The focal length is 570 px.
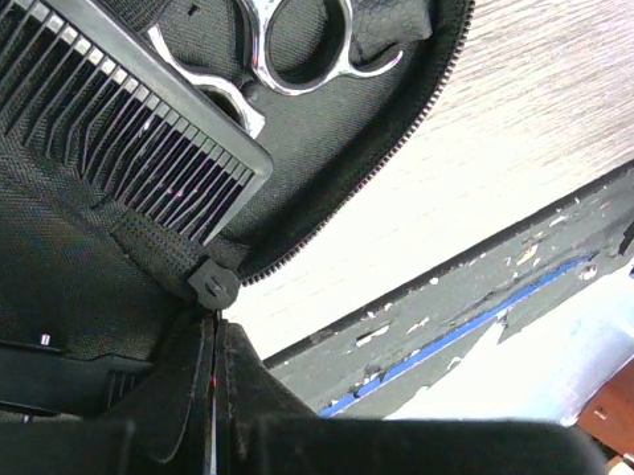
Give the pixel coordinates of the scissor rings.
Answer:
(298, 23)

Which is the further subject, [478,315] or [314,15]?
[478,315]

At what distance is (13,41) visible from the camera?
8.1cm

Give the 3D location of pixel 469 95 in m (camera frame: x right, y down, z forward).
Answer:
(0.046, -0.044, 0.191)

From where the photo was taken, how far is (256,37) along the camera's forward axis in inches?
4.40

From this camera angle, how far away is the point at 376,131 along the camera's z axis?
0.155 meters

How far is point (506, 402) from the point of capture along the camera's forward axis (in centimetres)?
50.2

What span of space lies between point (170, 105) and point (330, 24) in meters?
0.041

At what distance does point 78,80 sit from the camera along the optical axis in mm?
91

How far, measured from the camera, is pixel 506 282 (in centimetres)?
32.1

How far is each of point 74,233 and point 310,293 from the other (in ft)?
0.343

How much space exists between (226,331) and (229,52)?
0.059 m

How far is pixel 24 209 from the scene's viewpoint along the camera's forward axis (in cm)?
10.2

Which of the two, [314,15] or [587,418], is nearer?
[314,15]

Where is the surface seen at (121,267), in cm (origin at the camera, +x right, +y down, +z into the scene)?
(-4.5, 0.7, 12.5)

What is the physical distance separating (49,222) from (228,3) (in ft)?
0.179

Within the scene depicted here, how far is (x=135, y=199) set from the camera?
0.372 ft

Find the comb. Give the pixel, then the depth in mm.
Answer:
[97,95], 93 mm

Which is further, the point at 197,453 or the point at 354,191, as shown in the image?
the point at 354,191
